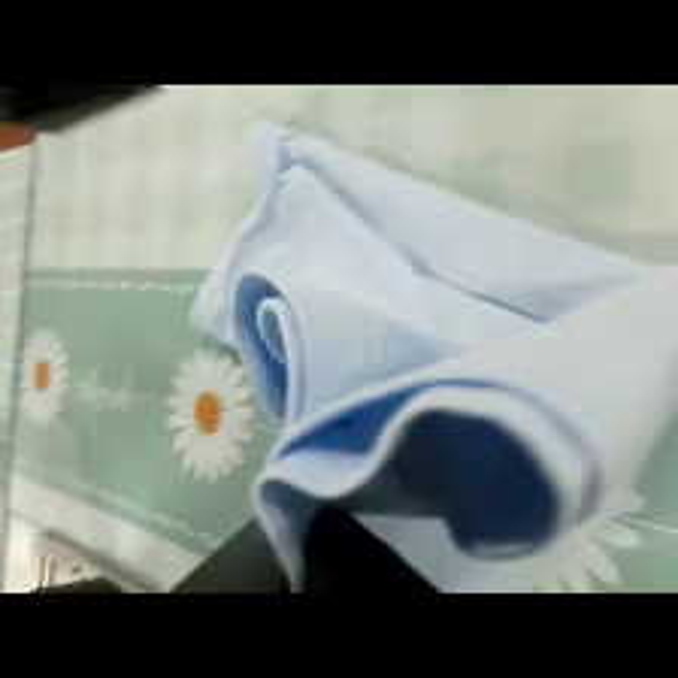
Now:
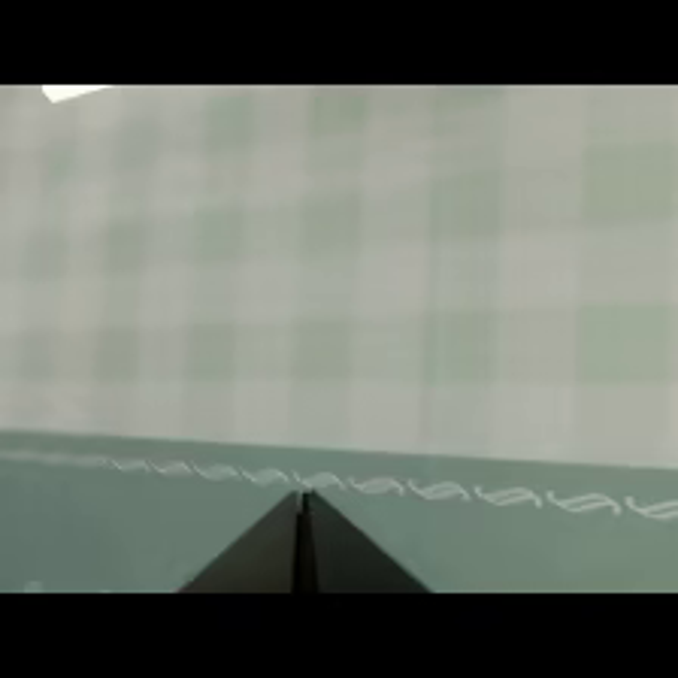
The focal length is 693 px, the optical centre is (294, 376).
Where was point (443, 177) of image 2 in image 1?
out of view
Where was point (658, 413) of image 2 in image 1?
out of view
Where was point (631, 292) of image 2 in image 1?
out of view
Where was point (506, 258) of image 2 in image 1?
out of view
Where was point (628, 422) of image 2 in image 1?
out of view
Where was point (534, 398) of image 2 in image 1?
out of view
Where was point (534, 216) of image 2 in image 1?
out of view
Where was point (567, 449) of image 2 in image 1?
out of view
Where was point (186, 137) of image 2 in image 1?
out of view
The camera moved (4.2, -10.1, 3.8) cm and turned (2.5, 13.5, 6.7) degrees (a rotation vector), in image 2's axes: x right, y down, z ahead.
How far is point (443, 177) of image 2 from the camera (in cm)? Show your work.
Same point in image 1: out of view, so can't triangulate
Depth ≈ 37.6 cm
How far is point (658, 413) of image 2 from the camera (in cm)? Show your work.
Same point in image 1: out of view, so can't triangulate
Depth ≈ 32.1 cm
